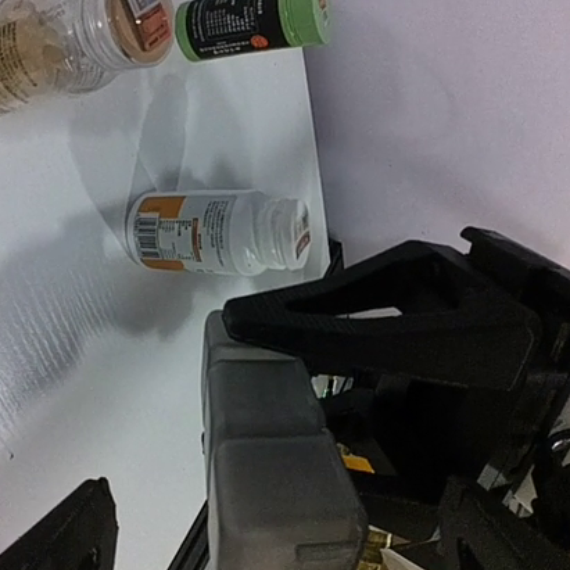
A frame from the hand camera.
Teleop check: in the wrist view, should I jog up or down to line up with the green bottle, and how far?
Up by 4.3 inches.
Looking at the image, how far left or right of the fingertips is the green bottle?
Left by 0.4 inches.
How far would my fingertips travel in a straight line to get to the orange label?
7.1 inches.
20 inches forward along the gripper axis — would that still leave it short of the green bottle? Yes or no?
No.
